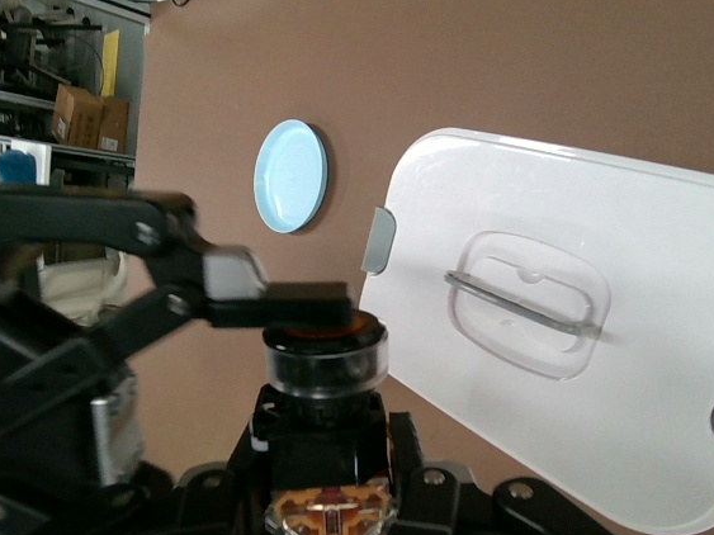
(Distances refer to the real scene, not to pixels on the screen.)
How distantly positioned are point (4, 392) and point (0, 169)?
249.6 centimetres

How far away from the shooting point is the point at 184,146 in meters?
1.075

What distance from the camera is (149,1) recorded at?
3.903ft

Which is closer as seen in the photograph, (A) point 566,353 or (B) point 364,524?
(B) point 364,524

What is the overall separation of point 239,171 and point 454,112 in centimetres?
47.7

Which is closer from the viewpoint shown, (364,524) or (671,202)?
(364,524)

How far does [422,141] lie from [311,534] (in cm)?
36.4

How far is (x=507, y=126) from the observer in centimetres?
54.2

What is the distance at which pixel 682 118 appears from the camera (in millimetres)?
425

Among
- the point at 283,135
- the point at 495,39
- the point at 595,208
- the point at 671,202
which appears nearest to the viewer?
the point at 671,202

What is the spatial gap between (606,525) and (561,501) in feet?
1.452

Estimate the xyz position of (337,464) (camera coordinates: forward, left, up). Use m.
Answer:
(0.125, 0.005, -0.050)

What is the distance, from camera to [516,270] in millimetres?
379

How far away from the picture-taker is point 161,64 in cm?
115.3

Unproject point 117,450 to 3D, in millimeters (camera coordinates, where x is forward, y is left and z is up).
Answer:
(138, 67, -51)

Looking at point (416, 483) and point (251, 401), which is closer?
point (416, 483)

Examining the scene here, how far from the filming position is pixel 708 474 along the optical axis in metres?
0.292

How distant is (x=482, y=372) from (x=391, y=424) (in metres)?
0.270

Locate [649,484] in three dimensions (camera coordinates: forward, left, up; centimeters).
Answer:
(31.5, -19.0, -14.1)

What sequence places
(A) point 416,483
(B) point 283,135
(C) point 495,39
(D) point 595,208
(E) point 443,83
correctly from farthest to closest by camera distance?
(B) point 283,135 > (E) point 443,83 > (C) point 495,39 > (D) point 595,208 > (A) point 416,483

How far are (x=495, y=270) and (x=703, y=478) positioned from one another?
0.615ft

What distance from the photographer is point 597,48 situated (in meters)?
0.473

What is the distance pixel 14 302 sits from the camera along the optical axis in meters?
0.138
